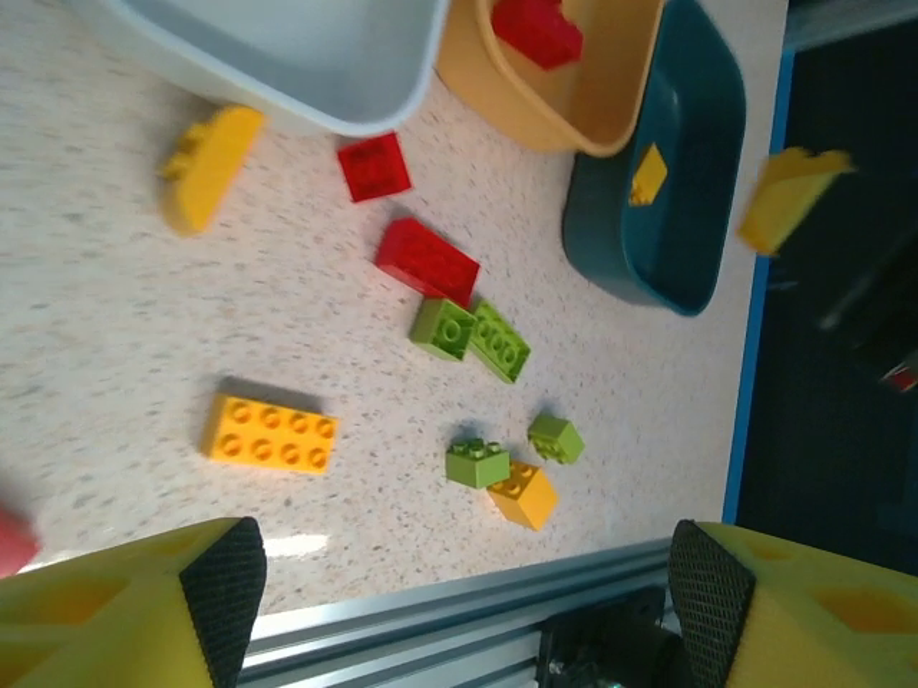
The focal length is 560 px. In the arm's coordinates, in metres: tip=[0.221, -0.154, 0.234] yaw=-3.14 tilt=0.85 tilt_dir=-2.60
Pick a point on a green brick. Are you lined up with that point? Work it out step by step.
Green brick: pixel (555, 440)
Going straight down, the gripper lands at: (133, 391)
Error right in the picture: about 0.274 m
Error up in the picture: about -0.063 m
Picture right, in the arm's axes = (cos(yaw), sin(yaw)) = (cos(-3.14), sin(-3.14)) = (-1.000, -0.002)
Picture up, in the arm's axes = (-sin(yaw), cos(yaw)) = (0.002, -1.000)
Move = error right * picture right + error up * picture up = 0.274 * (-1.000, -0.002) + (-0.063) * (0.002, -1.000) = (-0.274, 0.062) m
New position = tip + move = (0.221, -0.154) + (-0.274, 0.062) = (-0.053, -0.092) m
Length of the move = sqrt((-0.274)^2 + 0.062^2) = 0.281 m
Lined up (within 0.02 m)? 0.281 >= 0.02, so no
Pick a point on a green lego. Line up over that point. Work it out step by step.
Green lego: pixel (498, 344)
Going straight down, the gripper lands at: (133, 391)
Error right in the picture: about 0.231 m
Error up in the picture: about 0.011 m
Picture right, in the arm's axes = (cos(yaw), sin(yaw)) = (cos(-3.14), sin(-3.14)) = (-1.000, -0.002)
Picture up, in the arm's axes = (-sin(yaw), cos(yaw)) = (0.002, -1.000)
Move = error right * picture right + error up * picture up = 0.231 * (-1.000, -0.002) + 0.011 * (0.002, -1.000) = (-0.231, -0.011) m
New position = tip + move = (0.221, -0.154) + (-0.231, -0.011) = (-0.010, -0.165) m
Length of the move = sqrt((-0.231)^2 + (-0.011)^2) = 0.231 m
Lined up before moving (within 0.02 m)? 0.231 >= 0.02, so no
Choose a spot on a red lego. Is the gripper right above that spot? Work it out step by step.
Red lego: pixel (412, 254)
Going straight down, the gripper lands at: (133, 391)
Error right in the picture: about 0.144 m
Error up in the picture: about 0.070 m
Picture right, in the arm's axes = (cos(yaw), sin(yaw)) = (cos(-3.14), sin(-3.14)) = (-1.000, -0.002)
Picture up, in the arm's axes = (-sin(yaw), cos(yaw)) = (0.002, -1.000)
Move = error right * picture right + error up * picture up = 0.144 * (-1.000, -0.002) + 0.070 * (0.002, -1.000) = (-0.144, -0.070) m
New position = tip + move = (0.221, -0.154) + (-0.144, -0.070) = (0.077, -0.224) m
Length of the move = sqrt((-0.144)^2 + (-0.070)^2) = 0.160 m
Lined up (within 0.02 m)? 0.160 >= 0.02, so no
